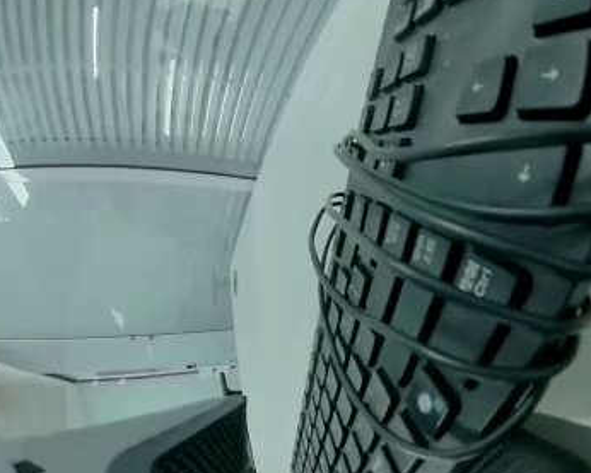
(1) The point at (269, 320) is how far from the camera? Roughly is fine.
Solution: 42 centimeters
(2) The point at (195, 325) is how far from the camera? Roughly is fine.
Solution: 107 centimeters
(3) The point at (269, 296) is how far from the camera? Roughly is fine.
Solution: 42 centimeters
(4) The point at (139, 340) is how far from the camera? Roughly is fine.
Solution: 105 centimeters
